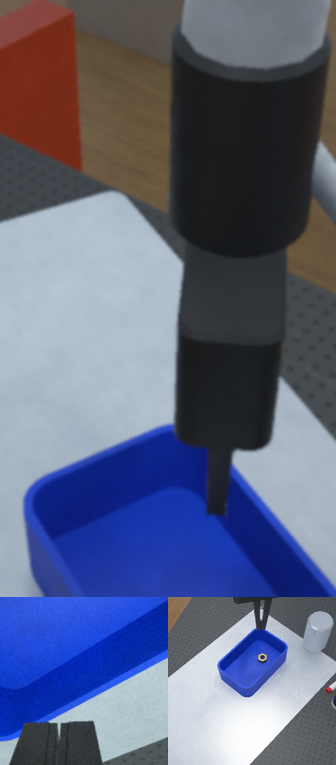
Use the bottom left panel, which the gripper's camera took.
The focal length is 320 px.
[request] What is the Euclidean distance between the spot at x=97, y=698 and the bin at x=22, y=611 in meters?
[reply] 0.107 m
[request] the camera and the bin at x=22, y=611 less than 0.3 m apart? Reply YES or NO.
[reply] YES
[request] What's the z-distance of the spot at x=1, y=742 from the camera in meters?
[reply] 0.345 m
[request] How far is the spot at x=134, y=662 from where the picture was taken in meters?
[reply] 0.204 m
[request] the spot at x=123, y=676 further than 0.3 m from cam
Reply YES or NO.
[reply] NO
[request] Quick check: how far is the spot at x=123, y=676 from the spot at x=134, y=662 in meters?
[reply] 0.011 m
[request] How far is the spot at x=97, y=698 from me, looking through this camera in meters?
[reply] 0.298 m
